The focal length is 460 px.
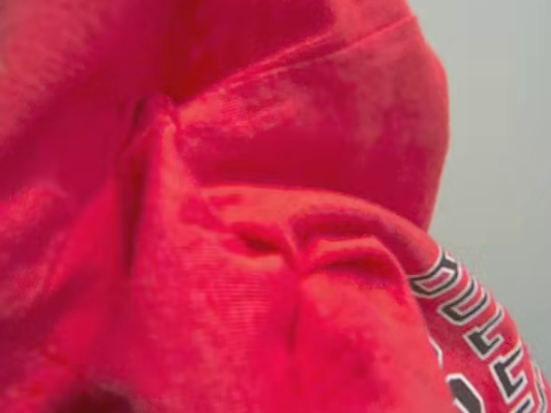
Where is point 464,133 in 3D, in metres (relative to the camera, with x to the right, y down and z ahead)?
(0.234, -0.090, 0.567)

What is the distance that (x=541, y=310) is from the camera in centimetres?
57.3

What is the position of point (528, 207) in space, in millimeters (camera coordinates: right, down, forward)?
(311, 1, 556)

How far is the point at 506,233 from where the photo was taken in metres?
0.572

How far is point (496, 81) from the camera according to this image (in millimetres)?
539

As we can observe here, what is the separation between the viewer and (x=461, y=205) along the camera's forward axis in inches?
23.10

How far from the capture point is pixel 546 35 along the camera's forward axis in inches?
20.03

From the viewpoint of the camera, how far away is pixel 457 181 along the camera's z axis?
581 mm

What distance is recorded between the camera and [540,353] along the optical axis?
58.2 centimetres

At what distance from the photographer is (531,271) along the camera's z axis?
1.866 ft

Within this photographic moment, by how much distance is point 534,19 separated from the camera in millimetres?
508
